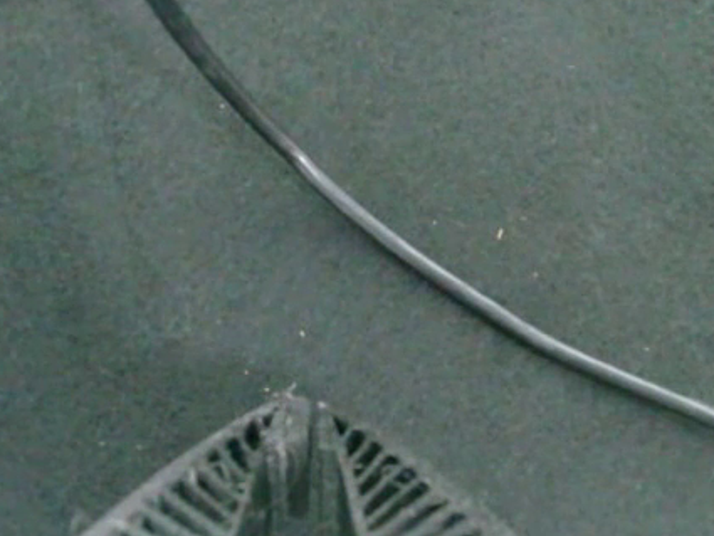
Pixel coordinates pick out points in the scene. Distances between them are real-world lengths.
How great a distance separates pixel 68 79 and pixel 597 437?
14.5cm

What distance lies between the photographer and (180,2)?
0.610 feet

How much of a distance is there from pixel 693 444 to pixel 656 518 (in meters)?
0.02

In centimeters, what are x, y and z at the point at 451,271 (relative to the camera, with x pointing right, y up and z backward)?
(2.1, -0.1, -16.7)

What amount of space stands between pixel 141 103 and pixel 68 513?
0.308 feet

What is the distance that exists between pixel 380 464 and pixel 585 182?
0.09 meters

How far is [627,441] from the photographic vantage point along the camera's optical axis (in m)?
0.16

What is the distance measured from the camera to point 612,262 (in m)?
0.17

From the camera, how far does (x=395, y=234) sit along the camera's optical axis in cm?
16.9

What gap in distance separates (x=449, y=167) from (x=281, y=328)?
0.05 meters

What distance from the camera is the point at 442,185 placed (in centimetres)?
17.2

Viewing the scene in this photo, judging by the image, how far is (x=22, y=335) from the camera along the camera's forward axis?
0.555ft

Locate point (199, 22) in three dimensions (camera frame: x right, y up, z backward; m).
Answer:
(-0.038, 0.058, -0.184)

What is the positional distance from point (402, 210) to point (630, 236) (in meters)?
0.05

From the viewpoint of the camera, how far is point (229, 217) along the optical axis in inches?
6.80

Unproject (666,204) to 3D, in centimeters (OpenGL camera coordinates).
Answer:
(6.8, 1.4, -16.8)

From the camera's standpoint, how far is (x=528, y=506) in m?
0.15

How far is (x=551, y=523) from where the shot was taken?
154 millimetres
